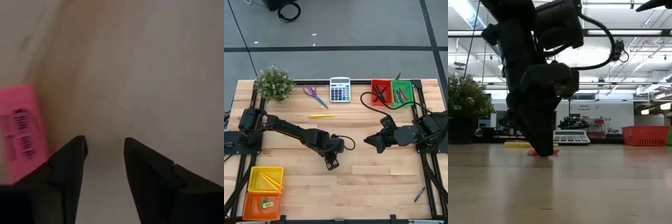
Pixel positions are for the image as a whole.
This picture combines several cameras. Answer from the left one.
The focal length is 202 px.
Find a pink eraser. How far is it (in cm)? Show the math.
Pixel: (17, 132)
Endpoints: (1, 136), (43, 127)
Apparent span = √((43 - 1)² + (136 - 127)²) = 43 px
Real span ≈ 1.9 cm
Distance = focal length × real span / apparent span = 202 × 1.9 / 43 = 8.9 cm
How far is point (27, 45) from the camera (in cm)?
8.9
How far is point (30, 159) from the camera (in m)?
0.093
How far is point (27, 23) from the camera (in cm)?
8.9
